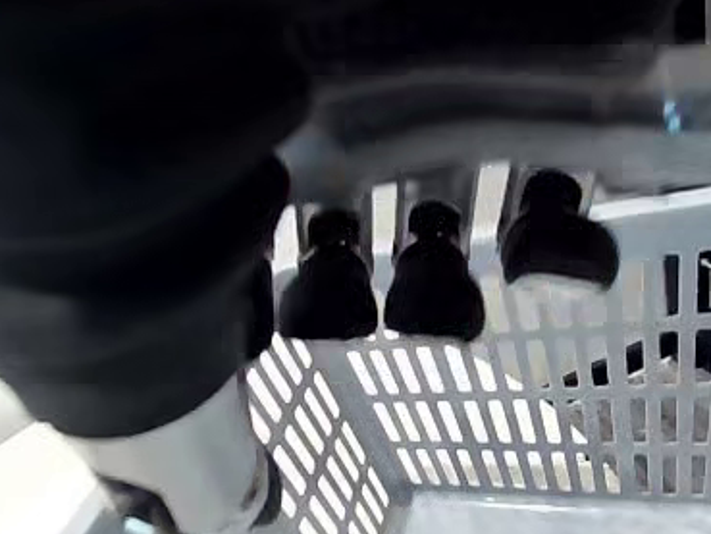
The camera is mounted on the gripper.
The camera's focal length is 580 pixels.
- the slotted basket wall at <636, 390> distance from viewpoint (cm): 31
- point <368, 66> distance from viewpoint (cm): 8
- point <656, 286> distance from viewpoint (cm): 28
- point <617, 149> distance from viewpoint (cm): 9
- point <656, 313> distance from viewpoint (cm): 28
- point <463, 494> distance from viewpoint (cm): 38
